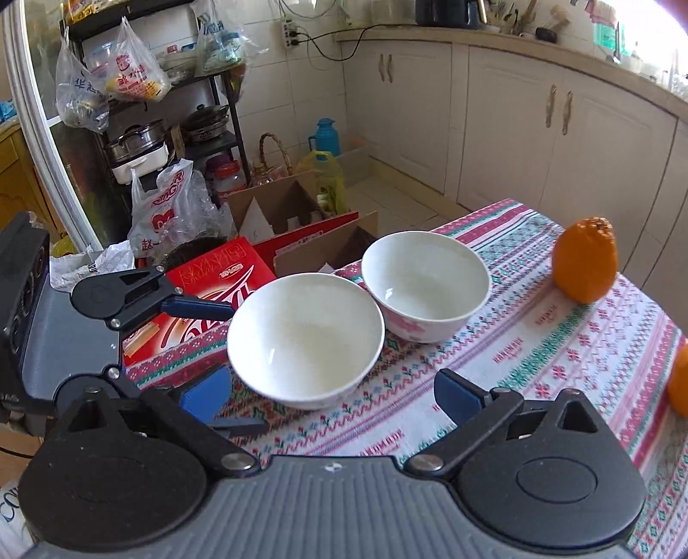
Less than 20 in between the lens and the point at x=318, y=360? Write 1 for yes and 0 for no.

1

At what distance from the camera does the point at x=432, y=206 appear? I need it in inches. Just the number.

55.3

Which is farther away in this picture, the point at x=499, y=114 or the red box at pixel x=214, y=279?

point at x=499, y=114

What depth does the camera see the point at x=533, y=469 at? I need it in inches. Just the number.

1.8

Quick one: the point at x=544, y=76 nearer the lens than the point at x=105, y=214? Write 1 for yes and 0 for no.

1

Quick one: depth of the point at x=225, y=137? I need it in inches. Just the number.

48.3

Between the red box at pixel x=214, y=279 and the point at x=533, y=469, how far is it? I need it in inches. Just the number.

22.9

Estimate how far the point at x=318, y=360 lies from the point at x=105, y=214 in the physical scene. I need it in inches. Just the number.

49.8

